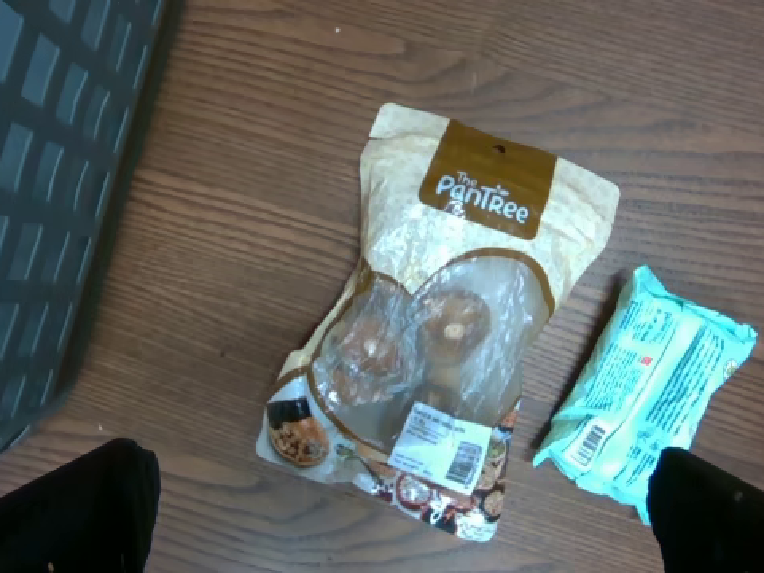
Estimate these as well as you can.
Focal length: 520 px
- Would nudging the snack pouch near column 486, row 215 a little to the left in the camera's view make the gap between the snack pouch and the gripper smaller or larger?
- smaller
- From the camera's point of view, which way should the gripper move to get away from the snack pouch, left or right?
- left
